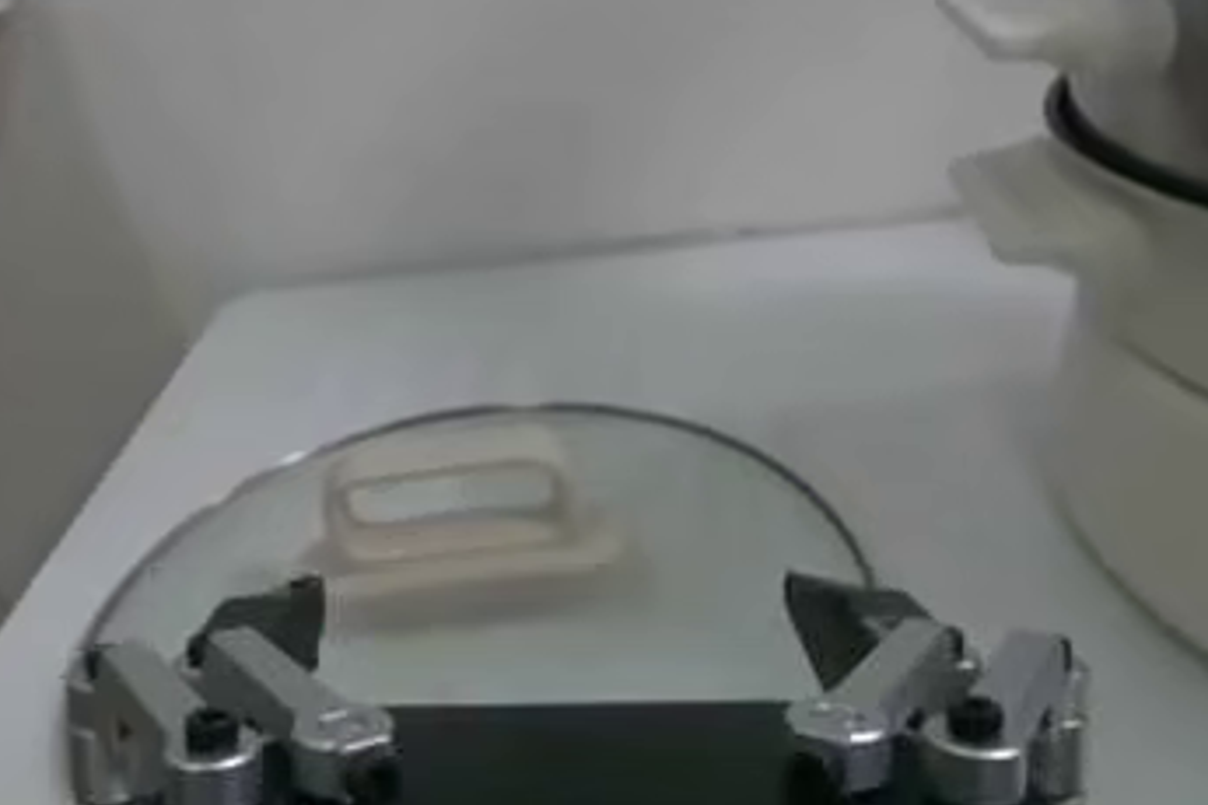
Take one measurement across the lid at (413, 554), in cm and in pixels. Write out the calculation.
Real span: about 27.9 cm
Endpoints: (155, 554), (859, 554)
Apparent span = 859 - 155 = 704 px
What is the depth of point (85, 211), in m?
0.742
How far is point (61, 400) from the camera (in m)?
0.800
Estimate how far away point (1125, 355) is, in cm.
34.2
